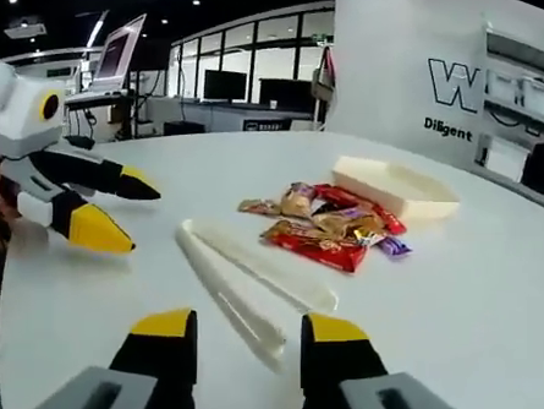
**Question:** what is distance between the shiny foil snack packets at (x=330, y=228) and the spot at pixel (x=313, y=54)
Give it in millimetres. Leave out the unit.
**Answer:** 3643

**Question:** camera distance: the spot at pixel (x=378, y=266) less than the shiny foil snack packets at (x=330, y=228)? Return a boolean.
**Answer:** true

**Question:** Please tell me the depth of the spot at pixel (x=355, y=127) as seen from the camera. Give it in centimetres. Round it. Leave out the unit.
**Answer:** 257

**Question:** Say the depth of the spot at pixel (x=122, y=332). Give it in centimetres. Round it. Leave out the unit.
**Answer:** 11

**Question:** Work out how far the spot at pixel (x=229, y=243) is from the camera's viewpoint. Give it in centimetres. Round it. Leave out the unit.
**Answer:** 21

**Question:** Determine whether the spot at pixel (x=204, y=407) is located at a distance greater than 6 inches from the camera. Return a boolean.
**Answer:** false

